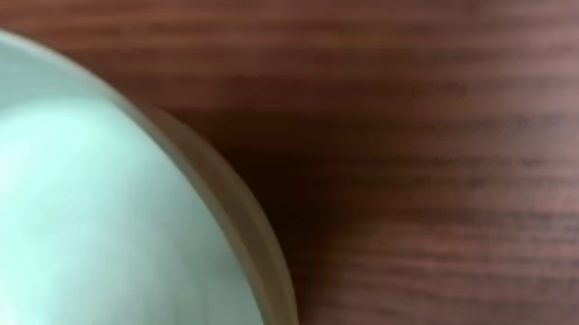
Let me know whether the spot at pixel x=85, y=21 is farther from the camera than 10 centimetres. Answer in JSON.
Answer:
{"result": true}
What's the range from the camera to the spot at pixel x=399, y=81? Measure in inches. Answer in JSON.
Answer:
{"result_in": 5.4}
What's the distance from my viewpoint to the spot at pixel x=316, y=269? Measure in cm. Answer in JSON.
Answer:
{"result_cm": 14.6}
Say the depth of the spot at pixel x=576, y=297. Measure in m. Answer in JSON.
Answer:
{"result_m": 0.130}
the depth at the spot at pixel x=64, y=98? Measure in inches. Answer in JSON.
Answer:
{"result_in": 5.6}
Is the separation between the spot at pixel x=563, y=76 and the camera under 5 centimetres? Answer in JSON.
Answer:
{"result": false}
